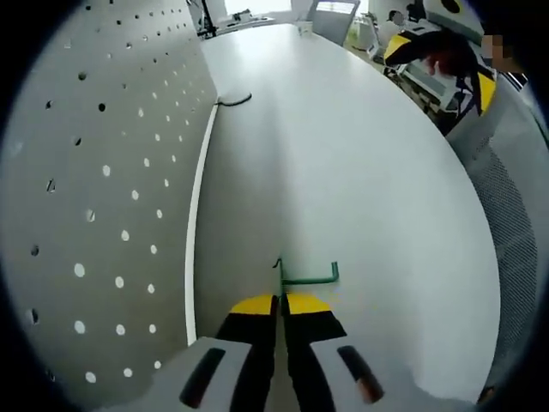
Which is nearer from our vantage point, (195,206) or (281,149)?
(195,206)

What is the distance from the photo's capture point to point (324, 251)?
0.438ft

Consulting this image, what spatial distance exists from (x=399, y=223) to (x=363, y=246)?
0.142 ft

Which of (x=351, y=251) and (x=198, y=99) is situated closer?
(x=351, y=251)

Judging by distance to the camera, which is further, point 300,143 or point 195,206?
point 300,143

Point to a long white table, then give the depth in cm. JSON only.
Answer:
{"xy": [360, 171], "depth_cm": 16.2}

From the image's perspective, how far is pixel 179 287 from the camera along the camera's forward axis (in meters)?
0.115

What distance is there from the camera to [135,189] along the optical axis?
0.084m

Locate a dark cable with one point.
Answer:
(234,103)

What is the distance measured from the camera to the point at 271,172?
17.3 cm

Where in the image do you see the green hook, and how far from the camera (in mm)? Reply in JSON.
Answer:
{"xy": [306, 281], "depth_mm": 124}

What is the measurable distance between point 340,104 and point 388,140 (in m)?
0.089

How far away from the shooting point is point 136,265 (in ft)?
0.253

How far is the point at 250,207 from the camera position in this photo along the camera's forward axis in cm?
15.8

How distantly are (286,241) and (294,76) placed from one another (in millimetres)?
303

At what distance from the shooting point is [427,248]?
0.391 feet

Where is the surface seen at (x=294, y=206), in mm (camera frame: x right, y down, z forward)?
(15, -3, 154)

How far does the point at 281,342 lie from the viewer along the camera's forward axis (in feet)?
0.347

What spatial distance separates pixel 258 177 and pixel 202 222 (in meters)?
0.068

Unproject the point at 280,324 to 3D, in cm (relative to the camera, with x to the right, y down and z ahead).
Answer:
(0.2, 8.3, 11.3)
